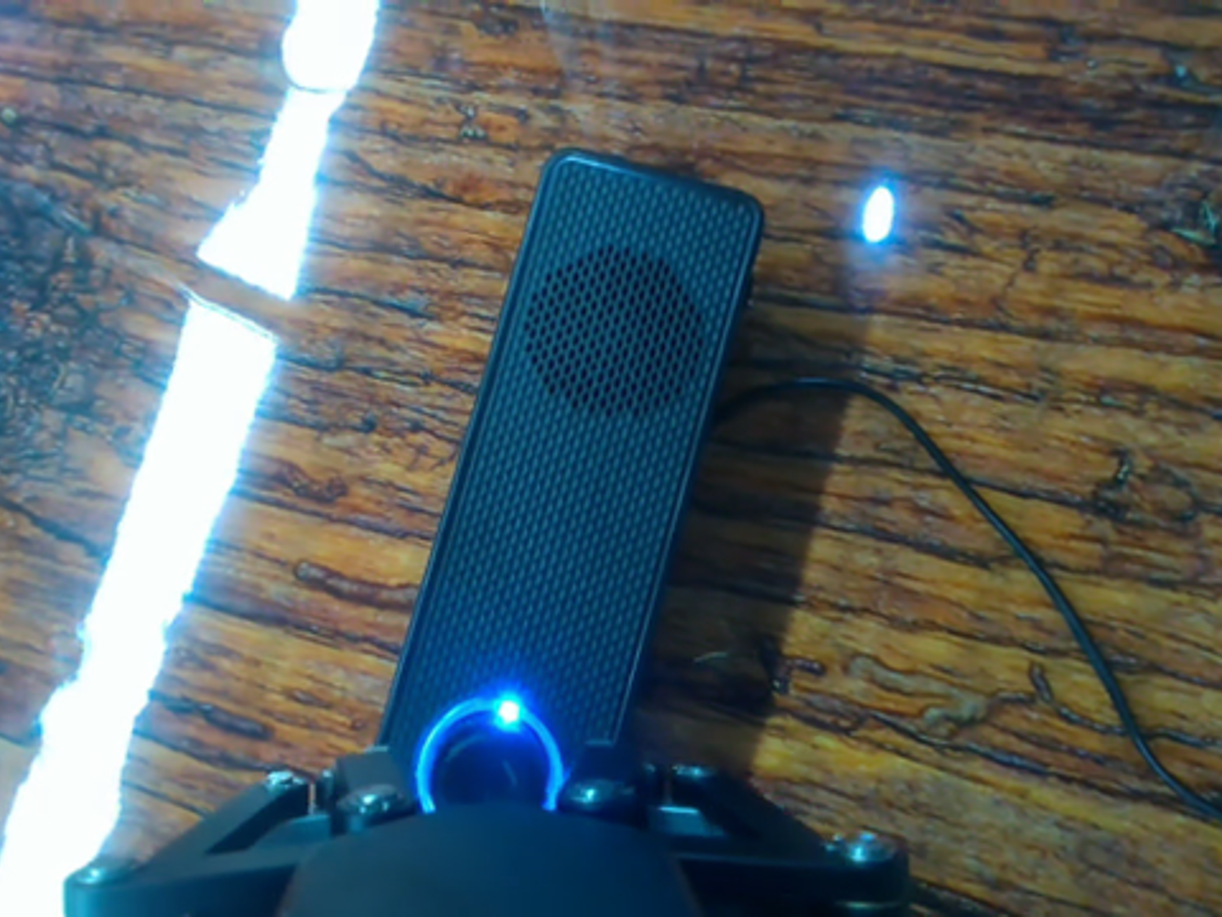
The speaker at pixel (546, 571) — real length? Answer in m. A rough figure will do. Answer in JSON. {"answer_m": 0.14}
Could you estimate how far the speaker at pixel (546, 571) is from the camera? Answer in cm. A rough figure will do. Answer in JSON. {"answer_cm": 28}
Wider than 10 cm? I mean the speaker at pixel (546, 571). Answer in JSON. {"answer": false}
